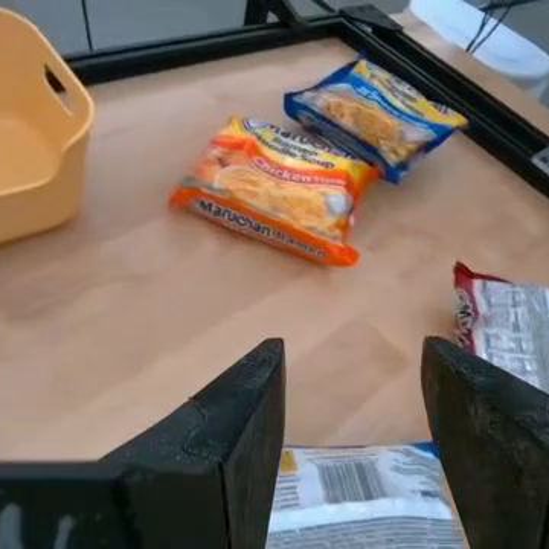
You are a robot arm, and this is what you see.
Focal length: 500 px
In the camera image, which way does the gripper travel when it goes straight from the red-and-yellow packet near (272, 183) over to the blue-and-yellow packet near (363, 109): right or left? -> Right.
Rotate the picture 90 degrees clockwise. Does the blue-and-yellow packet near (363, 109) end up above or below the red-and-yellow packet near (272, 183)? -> Below.
